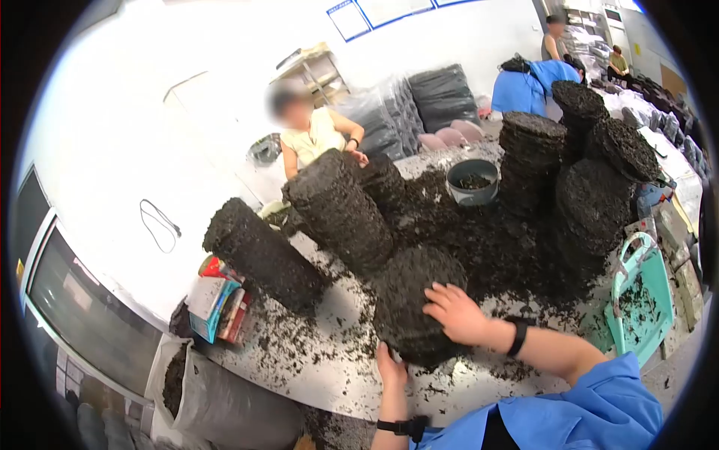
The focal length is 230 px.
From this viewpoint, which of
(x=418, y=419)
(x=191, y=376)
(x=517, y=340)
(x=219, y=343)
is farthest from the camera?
(x=219, y=343)

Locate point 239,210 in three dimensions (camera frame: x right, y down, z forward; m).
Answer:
(-0.390, -0.068, 0.630)

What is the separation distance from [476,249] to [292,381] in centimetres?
72.6

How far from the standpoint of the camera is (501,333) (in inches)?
12.66

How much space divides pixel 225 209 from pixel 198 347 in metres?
0.910

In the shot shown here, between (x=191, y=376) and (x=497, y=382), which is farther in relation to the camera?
(x=191, y=376)

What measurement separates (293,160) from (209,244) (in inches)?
35.73

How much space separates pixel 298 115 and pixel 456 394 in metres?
1.322

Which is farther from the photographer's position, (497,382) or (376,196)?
(376,196)

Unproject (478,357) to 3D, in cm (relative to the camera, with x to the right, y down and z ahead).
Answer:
(26.9, 30.3, 45.4)

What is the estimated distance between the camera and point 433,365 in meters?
0.493

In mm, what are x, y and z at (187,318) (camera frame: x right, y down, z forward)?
(-1072, 509, 996)

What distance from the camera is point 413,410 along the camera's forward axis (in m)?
0.435

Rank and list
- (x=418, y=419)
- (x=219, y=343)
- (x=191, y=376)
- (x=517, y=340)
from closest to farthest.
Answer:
(x=517, y=340) < (x=418, y=419) < (x=191, y=376) < (x=219, y=343)

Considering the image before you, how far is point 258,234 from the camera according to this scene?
68.4 cm

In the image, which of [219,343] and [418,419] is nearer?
[418,419]

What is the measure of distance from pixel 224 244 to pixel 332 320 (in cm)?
42.8

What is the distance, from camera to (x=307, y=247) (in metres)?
1.095

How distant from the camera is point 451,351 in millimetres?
485

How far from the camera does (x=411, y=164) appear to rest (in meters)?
1.148

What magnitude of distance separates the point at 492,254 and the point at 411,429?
510mm

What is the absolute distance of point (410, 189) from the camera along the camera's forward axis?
97.5 cm

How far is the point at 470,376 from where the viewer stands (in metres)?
0.429
